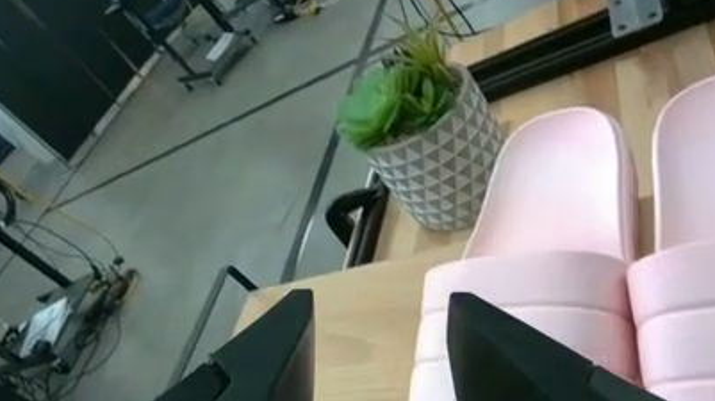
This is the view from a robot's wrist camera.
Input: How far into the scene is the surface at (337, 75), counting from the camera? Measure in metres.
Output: 3.150 m
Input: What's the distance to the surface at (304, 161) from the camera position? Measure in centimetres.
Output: 271.6 cm
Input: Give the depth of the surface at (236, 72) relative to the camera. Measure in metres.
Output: 4.244 m
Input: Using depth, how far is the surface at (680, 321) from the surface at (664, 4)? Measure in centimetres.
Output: 53.7 cm
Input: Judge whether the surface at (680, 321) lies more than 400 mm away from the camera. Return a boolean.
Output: false
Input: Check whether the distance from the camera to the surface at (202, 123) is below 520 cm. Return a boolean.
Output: true
